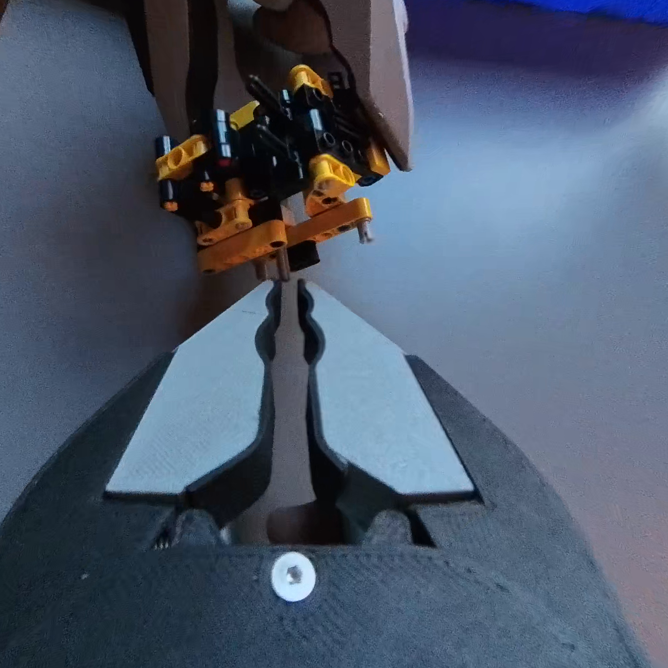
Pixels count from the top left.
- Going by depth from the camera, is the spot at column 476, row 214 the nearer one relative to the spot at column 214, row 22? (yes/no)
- No.
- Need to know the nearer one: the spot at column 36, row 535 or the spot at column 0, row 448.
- The spot at column 36, row 535.
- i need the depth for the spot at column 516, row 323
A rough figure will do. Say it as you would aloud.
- Twenty centimetres.
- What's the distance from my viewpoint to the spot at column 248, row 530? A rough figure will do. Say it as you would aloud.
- Fourteen centimetres.
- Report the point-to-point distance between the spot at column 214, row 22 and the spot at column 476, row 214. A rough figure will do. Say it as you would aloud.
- Sixteen centimetres.
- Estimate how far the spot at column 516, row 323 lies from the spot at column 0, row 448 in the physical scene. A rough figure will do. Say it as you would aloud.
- Twenty-three centimetres.
